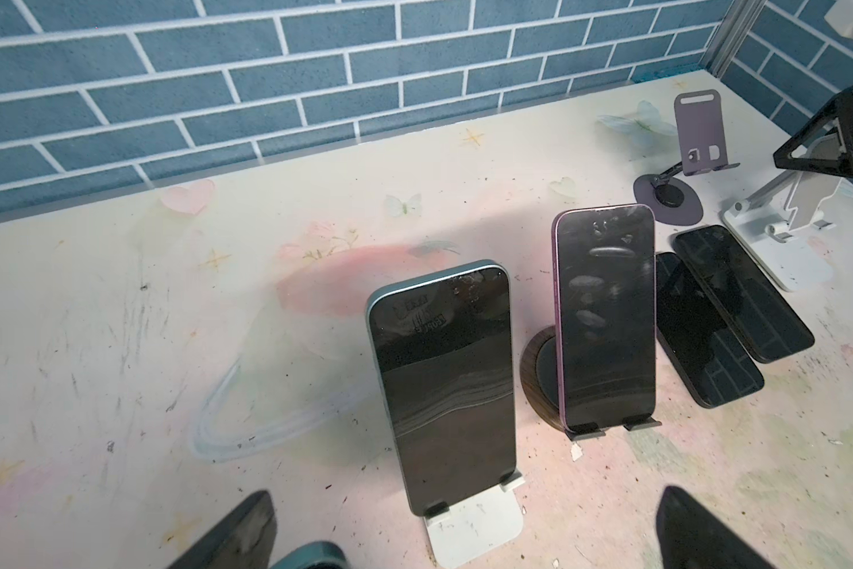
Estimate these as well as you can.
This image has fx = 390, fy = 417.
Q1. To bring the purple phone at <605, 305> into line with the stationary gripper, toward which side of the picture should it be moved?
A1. left

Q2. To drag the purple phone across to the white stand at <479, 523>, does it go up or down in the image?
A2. down

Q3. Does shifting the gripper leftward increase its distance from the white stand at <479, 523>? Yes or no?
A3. Yes

